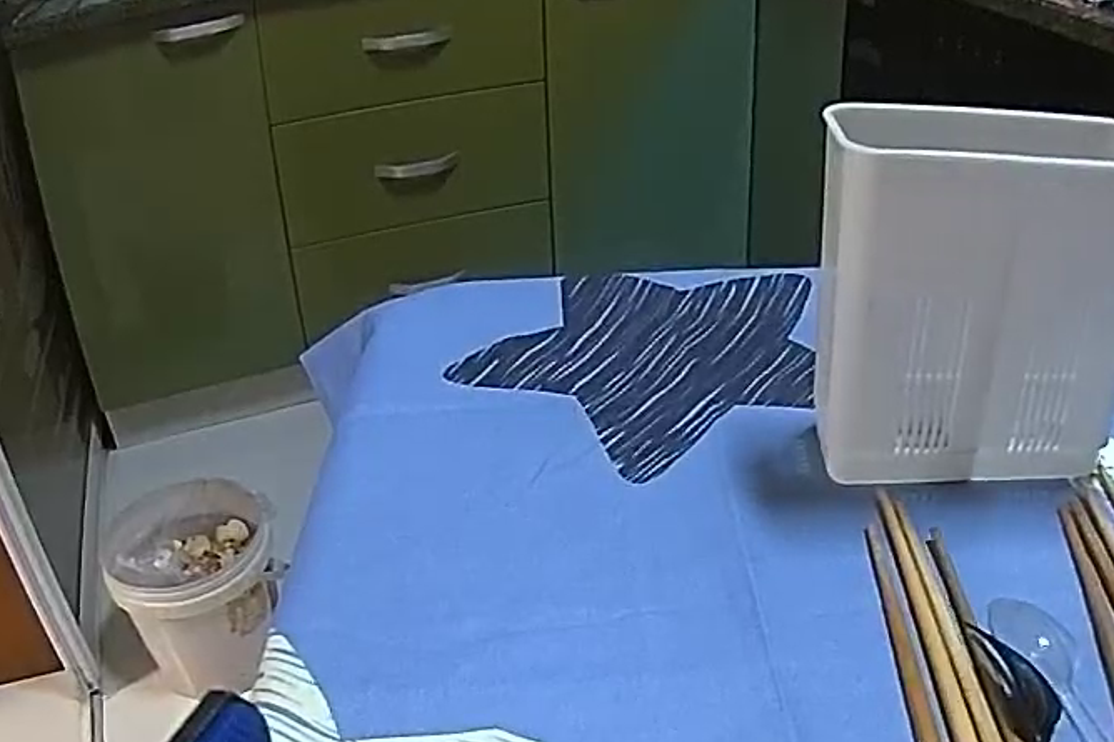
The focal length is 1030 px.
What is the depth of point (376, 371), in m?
0.54
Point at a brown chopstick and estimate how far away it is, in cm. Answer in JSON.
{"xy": [893, 609], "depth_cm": 38.6}
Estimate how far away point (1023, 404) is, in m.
0.43
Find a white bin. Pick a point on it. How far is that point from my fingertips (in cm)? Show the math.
Where the fingertips would meet: pixel (691, 687), depth: about 13.1 cm
White bin: pixel (986, 240), depth: about 38.5 cm
Ahead = object depth - fingertip depth = 38.5 - 13.1 = 25.4 cm
Right of the fingertips: about 11.5 cm
Down from the fingertips: about -10.5 cm
Distance = sqrt(ahead^2 + right^2 + down^2) = sqrt(25.4^2 + 11.5^2 + (-10.5)^2) = 29.8 cm
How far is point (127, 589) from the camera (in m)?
1.12
